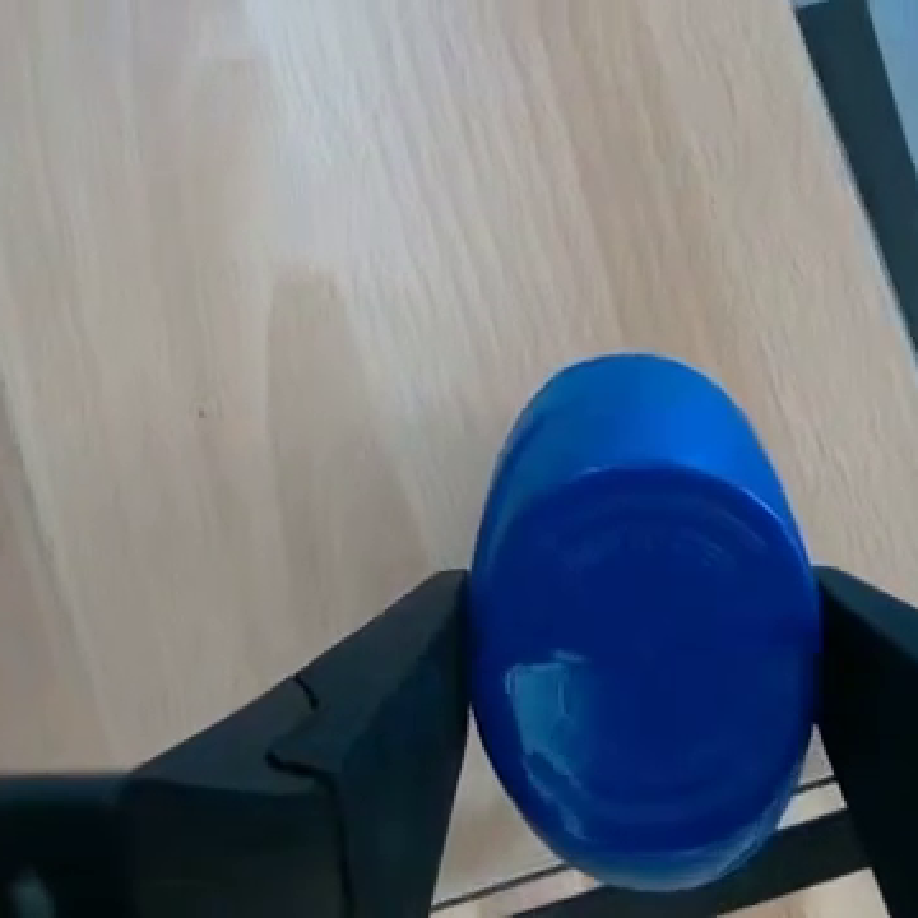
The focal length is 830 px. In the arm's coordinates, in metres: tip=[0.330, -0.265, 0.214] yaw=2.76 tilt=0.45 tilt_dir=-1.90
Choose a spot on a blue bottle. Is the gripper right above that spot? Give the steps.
Blue bottle: pixel (641, 620)
Going straight down, the gripper lands at: (646, 601)
Error right in the picture ≈ -0.002 m
Error up in the picture ≈ -0.001 m
Picture right, in the arm's axes = (cos(yaw), sin(yaw)) = (cos(2.76), sin(2.76)) = (-0.928, 0.372)
Picture up, in the arm's axes = (-sin(yaw), cos(yaw)) = (-0.372, -0.928)
Move = error right * picture right + error up * picture up = -0.002 * (-0.928, 0.372) + (-0.001) * (-0.372, -0.928) = (0.002, 0.000) m
Target = tip + move = (0.330, -0.265) + (0.002, 0.000) = (0.332, -0.265) m
Distance to move = sqrt(0.002^2 + 0.000^2) = 0.002 m
Lined up (within 0.02 m)? 0.002 < 0.02, so yes
